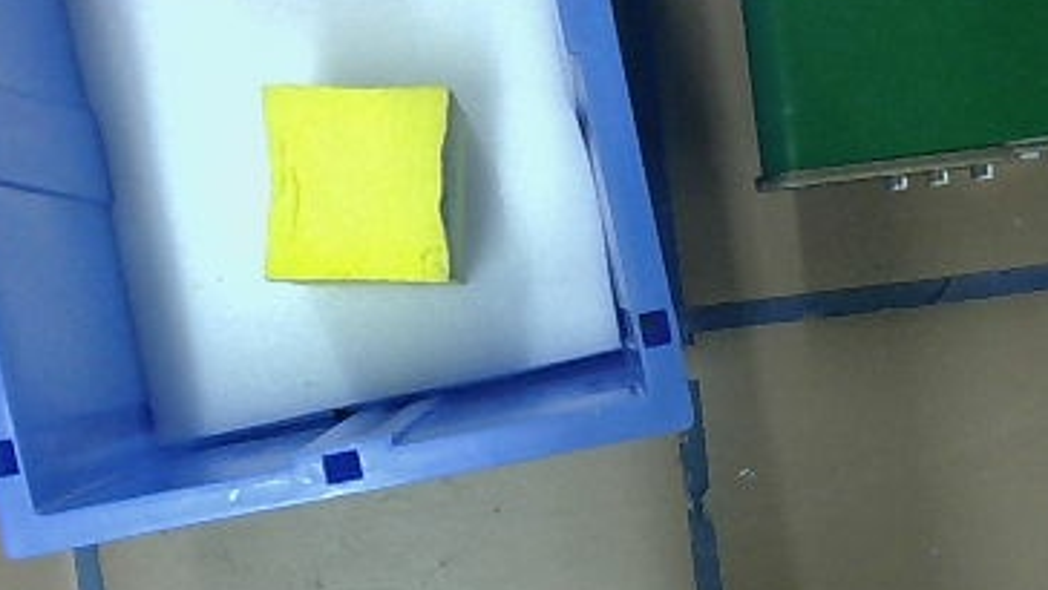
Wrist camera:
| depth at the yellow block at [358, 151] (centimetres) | 43.9 |
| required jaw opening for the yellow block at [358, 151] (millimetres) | 55 |
